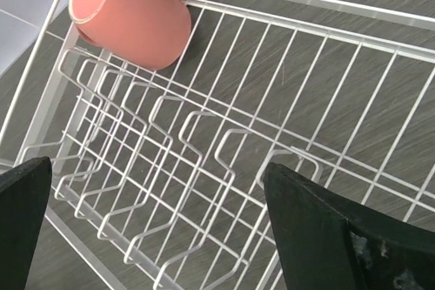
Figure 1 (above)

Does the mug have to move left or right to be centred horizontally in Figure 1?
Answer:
Right
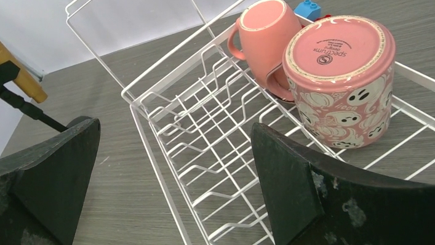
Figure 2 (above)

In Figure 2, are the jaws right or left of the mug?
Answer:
Left
